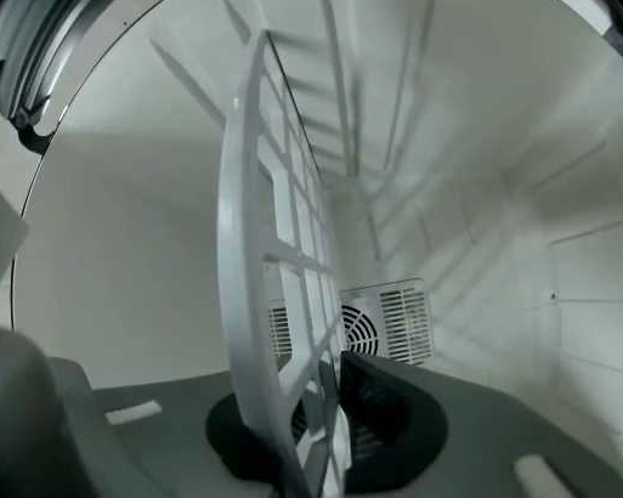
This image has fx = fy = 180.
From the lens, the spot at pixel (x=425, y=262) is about 18.0 centimetres away.
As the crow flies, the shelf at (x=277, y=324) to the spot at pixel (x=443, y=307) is 18.9 centimetres.
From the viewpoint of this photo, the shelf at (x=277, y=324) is 19.7 centimetres away.
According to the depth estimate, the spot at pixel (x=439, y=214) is 18.7 centimetres from the camera.
